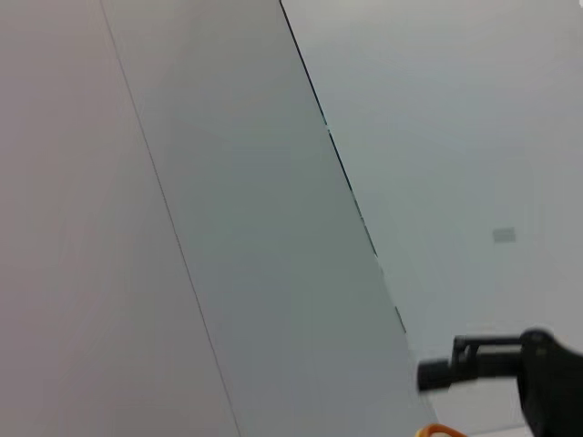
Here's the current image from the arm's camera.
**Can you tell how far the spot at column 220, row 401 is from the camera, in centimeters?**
55.8 centimeters

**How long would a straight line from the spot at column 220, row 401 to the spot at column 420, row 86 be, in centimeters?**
55.0 centimeters

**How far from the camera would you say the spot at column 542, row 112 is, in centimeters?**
75.7 centimeters

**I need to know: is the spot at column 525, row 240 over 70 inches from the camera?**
No

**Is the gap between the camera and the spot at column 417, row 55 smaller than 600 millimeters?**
No

